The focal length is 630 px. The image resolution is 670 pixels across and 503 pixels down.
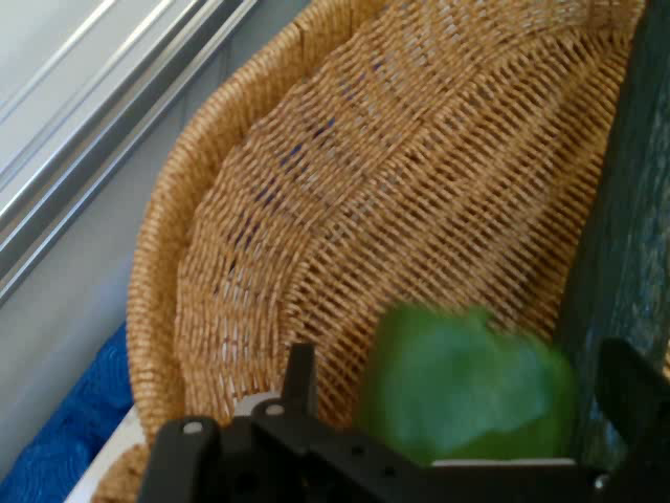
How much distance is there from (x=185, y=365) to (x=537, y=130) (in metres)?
0.196

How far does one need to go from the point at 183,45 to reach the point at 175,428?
33.0 centimetres

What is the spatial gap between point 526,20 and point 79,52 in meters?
0.254

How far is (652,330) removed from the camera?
227 mm

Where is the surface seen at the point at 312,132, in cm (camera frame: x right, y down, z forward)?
(-1.0, -5.3, 28.2)

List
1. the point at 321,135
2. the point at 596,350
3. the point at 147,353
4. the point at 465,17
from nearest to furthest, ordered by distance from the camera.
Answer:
the point at 147,353 < the point at 596,350 < the point at 321,135 < the point at 465,17

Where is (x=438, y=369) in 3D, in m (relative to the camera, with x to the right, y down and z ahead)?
(0.032, 0.037, 0.197)

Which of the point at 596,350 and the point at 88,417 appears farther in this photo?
the point at 88,417

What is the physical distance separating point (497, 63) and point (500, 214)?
8.0 centimetres

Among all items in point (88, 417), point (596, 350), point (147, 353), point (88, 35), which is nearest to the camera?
point (147, 353)

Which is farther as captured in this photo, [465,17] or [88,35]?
[88,35]

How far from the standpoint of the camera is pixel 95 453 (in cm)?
49.2

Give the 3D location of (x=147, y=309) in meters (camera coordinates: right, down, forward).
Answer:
(-0.061, 0.019, 0.207)

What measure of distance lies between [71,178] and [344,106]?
181 mm

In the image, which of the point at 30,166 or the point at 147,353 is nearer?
the point at 147,353

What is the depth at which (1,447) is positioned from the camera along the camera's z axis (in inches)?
21.33

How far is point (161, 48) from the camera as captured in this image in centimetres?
39.1

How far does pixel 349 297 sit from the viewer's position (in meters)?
0.280

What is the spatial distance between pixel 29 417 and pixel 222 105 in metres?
0.441

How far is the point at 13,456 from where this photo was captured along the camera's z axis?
1.808 ft

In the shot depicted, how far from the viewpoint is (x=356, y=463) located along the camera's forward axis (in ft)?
0.346

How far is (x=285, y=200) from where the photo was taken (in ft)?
0.927

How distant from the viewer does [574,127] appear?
30.5 centimetres
